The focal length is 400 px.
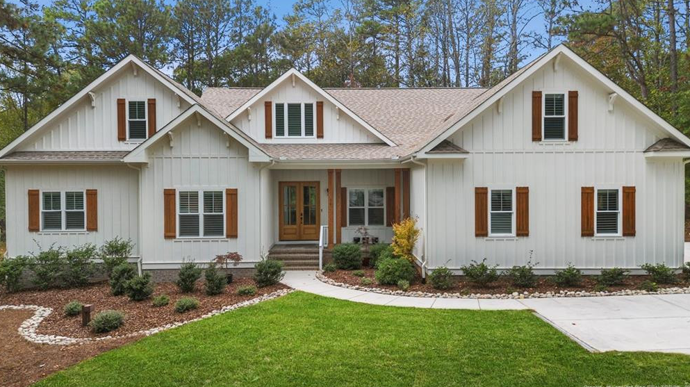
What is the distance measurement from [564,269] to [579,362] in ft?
16.6

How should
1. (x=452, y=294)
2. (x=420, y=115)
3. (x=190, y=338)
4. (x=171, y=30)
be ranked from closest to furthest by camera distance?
(x=190, y=338), (x=452, y=294), (x=420, y=115), (x=171, y=30)

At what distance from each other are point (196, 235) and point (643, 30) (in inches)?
1083

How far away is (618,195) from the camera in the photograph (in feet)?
32.7

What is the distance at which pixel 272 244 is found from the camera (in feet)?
42.8

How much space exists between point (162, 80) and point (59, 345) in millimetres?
8129

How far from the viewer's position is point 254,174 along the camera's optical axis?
11164mm

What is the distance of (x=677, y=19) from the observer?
22784 mm

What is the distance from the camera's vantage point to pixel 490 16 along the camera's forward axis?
89.7ft

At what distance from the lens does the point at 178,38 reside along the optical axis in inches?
1093

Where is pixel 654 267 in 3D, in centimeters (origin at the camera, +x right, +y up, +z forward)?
(759, -182, 967)

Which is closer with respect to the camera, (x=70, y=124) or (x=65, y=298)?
(x=65, y=298)

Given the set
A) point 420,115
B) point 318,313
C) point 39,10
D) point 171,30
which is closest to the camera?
point 318,313

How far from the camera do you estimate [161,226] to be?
36.3 feet

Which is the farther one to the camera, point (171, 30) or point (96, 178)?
point (171, 30)

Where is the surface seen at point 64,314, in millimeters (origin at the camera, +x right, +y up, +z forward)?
(-5824, -2516, 8299)

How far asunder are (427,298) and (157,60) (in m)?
24.8

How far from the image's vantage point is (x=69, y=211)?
11693mm

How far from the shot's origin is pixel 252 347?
6001mm

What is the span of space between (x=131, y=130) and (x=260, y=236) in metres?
5.33

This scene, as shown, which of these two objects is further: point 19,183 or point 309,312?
point 19,183

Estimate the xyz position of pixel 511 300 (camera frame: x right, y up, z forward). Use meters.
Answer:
(3.61, -2.32, 8.58)

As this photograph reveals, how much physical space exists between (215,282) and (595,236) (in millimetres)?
9413
